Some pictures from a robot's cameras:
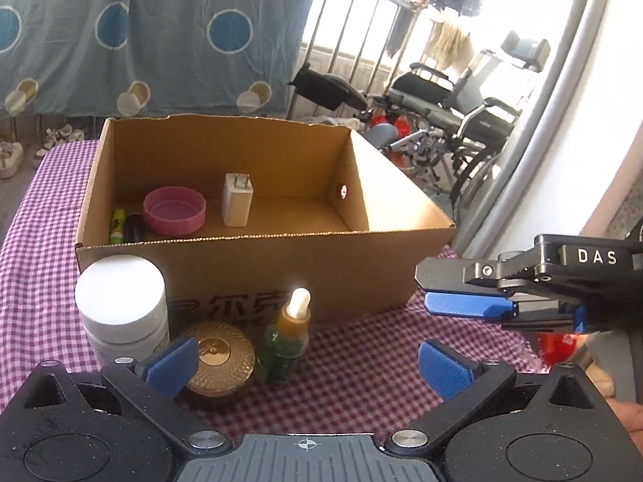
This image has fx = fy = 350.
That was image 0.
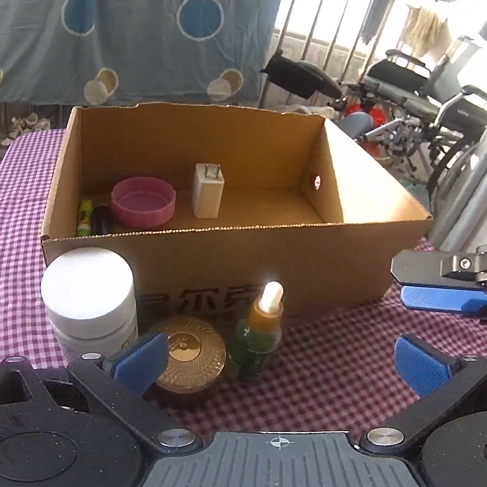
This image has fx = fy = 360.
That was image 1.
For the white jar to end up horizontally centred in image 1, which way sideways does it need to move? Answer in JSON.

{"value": "right"}

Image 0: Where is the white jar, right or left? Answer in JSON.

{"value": "left"}

